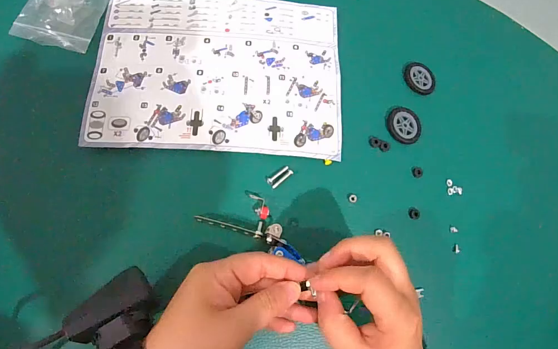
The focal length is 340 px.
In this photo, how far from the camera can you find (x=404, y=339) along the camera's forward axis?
7.71 inches

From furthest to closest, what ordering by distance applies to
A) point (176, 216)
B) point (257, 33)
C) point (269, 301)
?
point (257, 33), point (176, 216), point (269, 301)

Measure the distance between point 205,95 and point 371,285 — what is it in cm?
20.8

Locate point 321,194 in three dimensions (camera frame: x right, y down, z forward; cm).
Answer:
(3.7, 1.7, 29.8)

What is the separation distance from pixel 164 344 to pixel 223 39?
0.268 metres

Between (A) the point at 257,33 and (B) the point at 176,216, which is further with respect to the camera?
(A) the point at 257,33

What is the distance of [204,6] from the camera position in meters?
0.308

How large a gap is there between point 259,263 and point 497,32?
1.480 ft

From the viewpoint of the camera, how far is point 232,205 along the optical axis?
281 millimetres

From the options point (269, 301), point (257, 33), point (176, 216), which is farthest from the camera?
point (257, 33)

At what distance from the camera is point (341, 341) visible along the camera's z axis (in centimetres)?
21.0

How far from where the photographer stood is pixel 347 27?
0.339 m

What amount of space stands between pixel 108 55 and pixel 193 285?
228 millimetres

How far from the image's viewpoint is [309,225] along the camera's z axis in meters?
0.291

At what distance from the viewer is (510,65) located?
0.376 meters

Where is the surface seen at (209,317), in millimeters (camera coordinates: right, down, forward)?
(-42, 86, 193)

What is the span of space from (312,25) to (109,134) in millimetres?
221

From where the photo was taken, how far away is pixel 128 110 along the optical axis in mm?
276

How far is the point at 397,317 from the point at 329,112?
0.189 m

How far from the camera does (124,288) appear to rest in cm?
20.4

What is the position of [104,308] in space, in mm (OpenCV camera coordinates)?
(-114, 85, 192)

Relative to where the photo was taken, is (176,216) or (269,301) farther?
(176,216)
